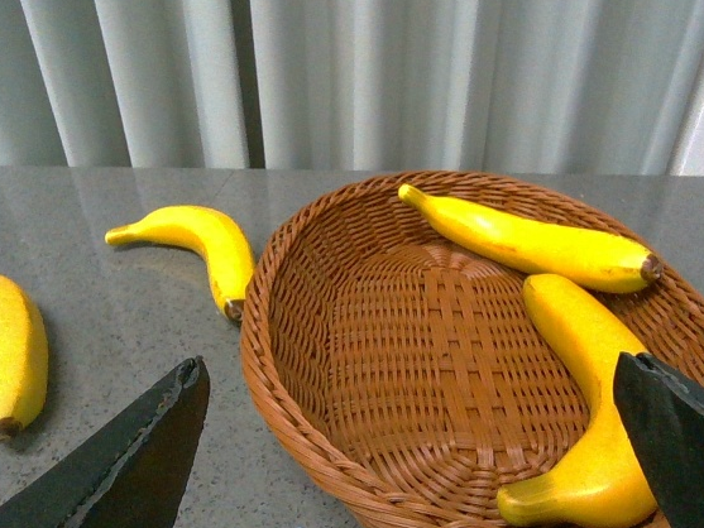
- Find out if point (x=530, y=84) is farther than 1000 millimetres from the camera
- Nope.
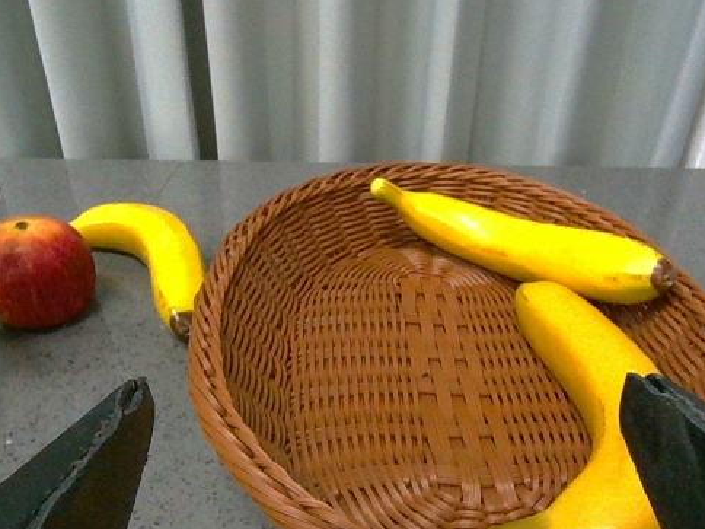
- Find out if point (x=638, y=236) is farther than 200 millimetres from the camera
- Yep.
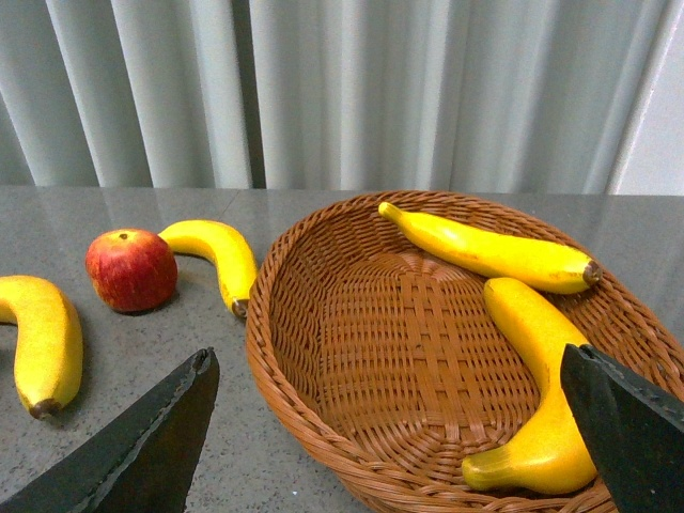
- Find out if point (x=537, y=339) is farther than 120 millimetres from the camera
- Yep.
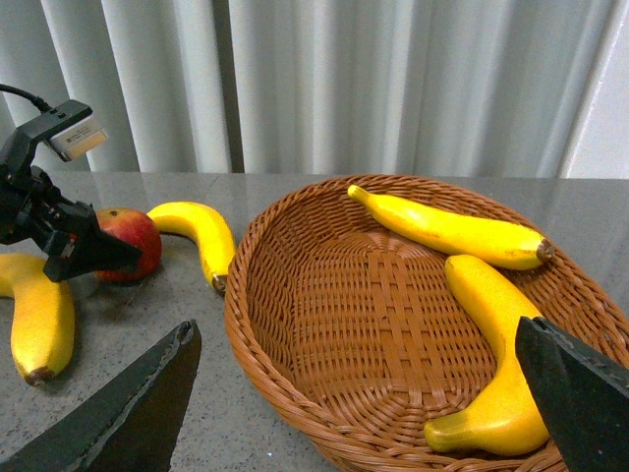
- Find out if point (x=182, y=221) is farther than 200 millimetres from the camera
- Yep.
